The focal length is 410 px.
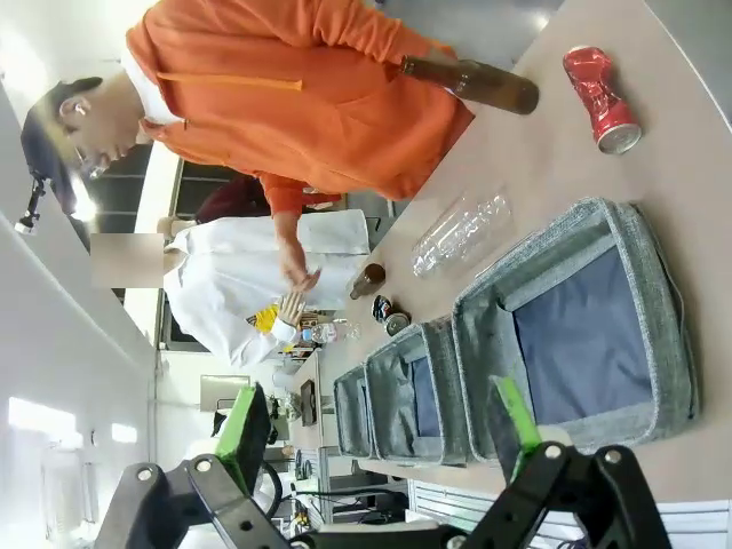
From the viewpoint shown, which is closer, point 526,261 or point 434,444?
point 526,261

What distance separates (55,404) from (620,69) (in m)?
3.487

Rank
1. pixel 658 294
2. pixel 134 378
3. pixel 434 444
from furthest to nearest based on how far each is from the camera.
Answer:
pixel 134 378 > pixel 434 444 > pixel 658 294

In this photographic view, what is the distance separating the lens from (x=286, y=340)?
1360 millimetres

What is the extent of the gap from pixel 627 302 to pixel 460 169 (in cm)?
41.9

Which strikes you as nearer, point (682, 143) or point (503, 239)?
point (682, 143)

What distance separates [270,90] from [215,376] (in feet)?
18.024

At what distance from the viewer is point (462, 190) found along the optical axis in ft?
2.272

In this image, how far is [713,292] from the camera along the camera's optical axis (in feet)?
0.879

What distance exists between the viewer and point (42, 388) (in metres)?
2.243

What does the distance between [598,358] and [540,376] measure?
4.02 inches

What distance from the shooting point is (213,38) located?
1.823 feet

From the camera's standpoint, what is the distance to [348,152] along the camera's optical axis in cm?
73.4

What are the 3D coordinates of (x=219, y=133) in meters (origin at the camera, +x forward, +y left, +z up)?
(0.704, 0.276, 0.278)

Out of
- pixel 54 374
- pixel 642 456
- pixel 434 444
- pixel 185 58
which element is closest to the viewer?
pixel 642 456

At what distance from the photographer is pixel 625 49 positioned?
1.123 ft

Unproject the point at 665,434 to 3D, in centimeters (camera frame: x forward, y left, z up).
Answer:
(25.3, -23.7, -12.0)

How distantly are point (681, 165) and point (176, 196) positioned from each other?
4.569m

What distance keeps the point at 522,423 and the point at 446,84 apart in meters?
0.468

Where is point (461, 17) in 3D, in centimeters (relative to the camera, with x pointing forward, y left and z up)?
(186.5, -50.7, 142.1)

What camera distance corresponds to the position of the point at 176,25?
53.4 centimetres

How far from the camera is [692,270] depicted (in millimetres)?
291

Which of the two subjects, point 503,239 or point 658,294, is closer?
point 658,294
